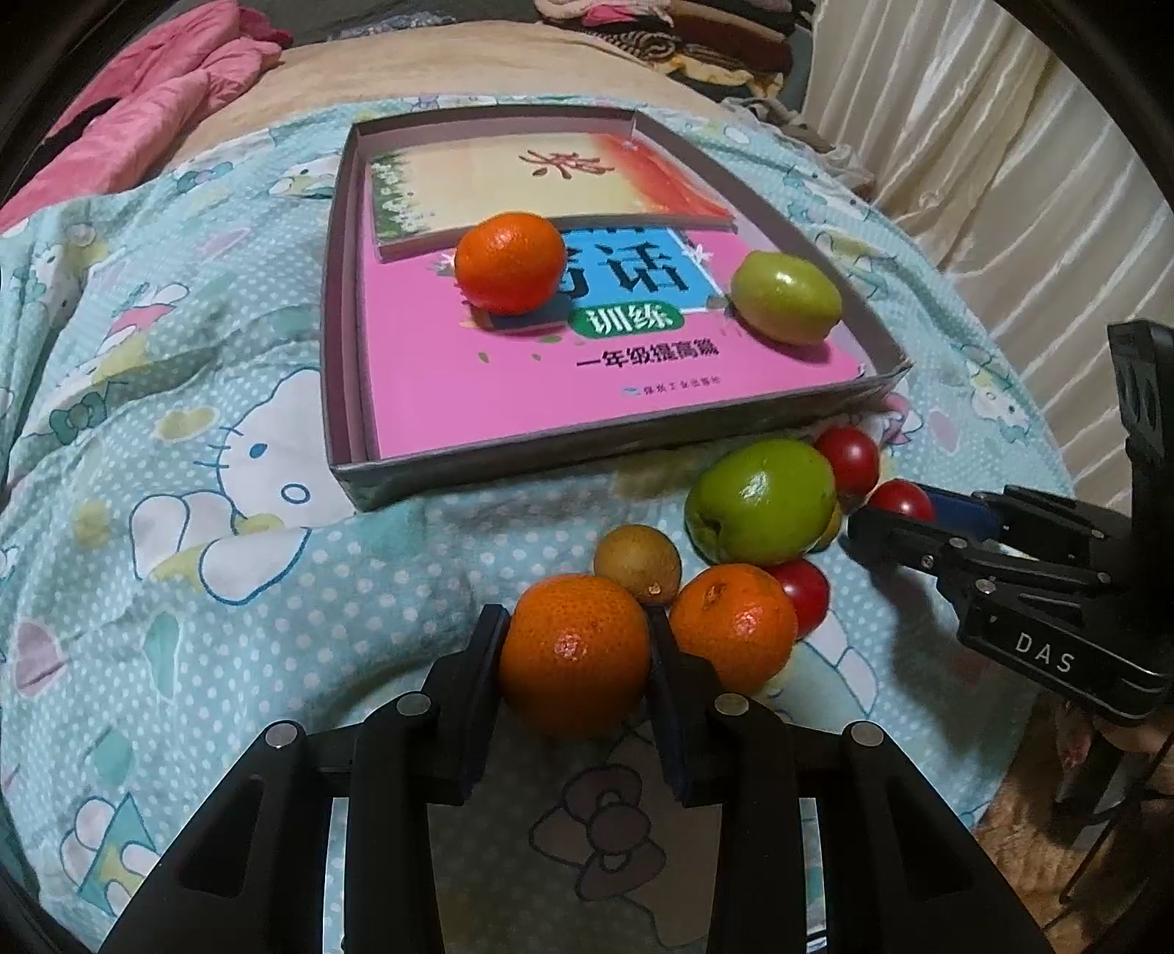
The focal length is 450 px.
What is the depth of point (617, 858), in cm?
9.6
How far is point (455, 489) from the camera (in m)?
0.116
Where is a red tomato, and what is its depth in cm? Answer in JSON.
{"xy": [853, 459], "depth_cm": 15.3}
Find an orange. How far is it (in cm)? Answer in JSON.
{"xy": [572, 671], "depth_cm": 9.0}
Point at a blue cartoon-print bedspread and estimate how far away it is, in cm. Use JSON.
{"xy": [193, 588], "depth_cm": 8.8}
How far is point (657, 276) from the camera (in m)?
0.193
